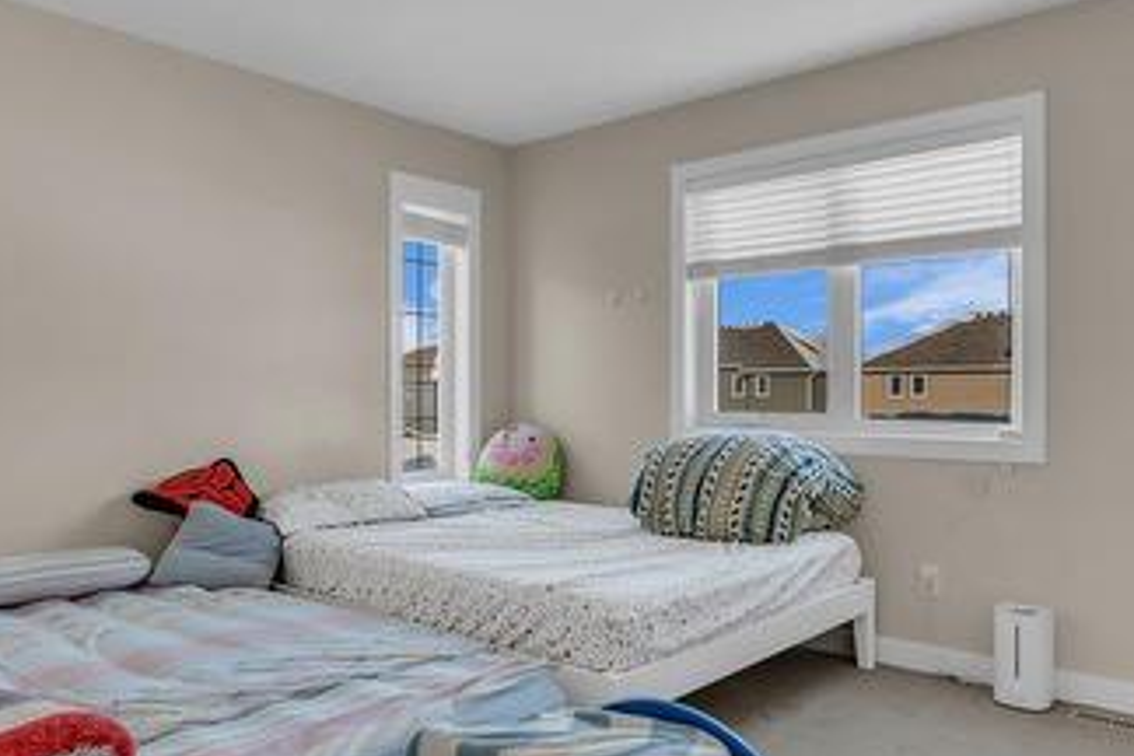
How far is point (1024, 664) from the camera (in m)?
3.15
